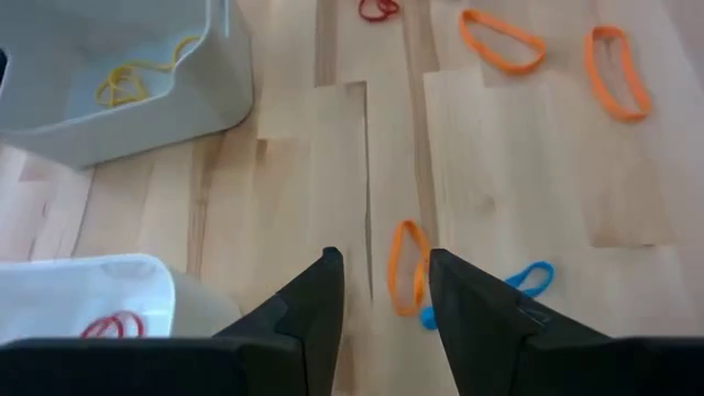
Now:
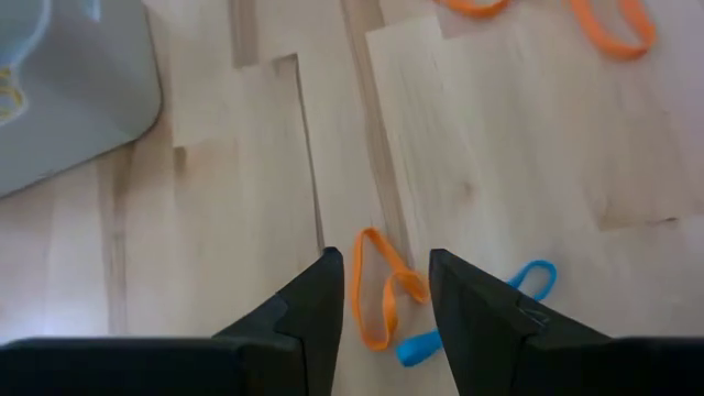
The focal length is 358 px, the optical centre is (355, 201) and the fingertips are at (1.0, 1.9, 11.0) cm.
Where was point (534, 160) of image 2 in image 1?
[545, 186]
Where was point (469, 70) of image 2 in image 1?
[501, 113]
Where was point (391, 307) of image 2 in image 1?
[420, 283]
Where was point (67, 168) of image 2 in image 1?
[171, 143]
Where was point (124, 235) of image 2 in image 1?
[207, 203]
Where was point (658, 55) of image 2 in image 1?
[654, 121]
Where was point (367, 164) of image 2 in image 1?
[412, 172]
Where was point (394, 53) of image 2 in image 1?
[444, 92]
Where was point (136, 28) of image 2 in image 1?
[243, 46]
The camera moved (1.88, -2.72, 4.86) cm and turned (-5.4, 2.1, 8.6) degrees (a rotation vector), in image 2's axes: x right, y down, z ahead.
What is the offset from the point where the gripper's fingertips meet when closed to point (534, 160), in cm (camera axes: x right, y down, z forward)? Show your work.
In image 1: (545, 186)
Lens distortion: small
Corrected for the turn = (545, 186) rotated by (5.4, -2.1, -8.6) degrees = (524, 125)
Parallax in y = 125 - 160 = -35 px
Pixels from centre = 125 - 201 = -76 px
Depth = (focal length × move down - pixels from centre × move ahead) / parallax = (358 × (-2.72) - (-76) × 4.86) / (-35) = (-973.76 - (-369.36)) / (-35) = -604.4 / (-35) = 17.3 cm
Right of the camera = (x - centre x) × depth / focal length = (534 - 355) × 17.3 / 358 = 8.7 cm
Down from the camera = (y - centre y) × depth / focal length = (160 - 201) × 17.3 / 358 = -2.0 cm
From the fingertips = (right, down, depth) - fingertips = (8.7, -2.0, 17.3) - (1.0, 1.9, 11.0) = (7.7, -3.9, 6.3) cm
Would closing now pinch that exact spot? no
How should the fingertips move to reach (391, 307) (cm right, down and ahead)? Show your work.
In image 1: (420, 283)
Lens distortion: small
Corrected for the turn = (420, 283) rotated by (5.4, -2.1, -8.6) degrees = (414, 238)
Parallax in y = 238 - 307 = -69 px
Pixels from centre = 238 - 201 = 37 px
Depth = (focal length × move down - pixels from centre × move ahead) / parallax = (358 × (-2.72) - 37 × 4.86) / (-69) = (-973.76 - 179.82) / (-69) = -1153.58 / (-69) = 16.7 cm
Right of the camera = (x - centre x) × depth / focal length = (391 - 355) × 16.7 / 358 = 1.7 cm
Down from the camera = (y - centre y) × depth / focal length = (307 - 201) × 16.7 / 358 = 4.9 cm
From the fingertips = (right, down, depth) - fingertips = (1.7, 4.9, 16.7) - (1.0, 1.9, 11.0) = (0.7, 3.0, 5.7) cm
Would closing now pinch that exact spot? no
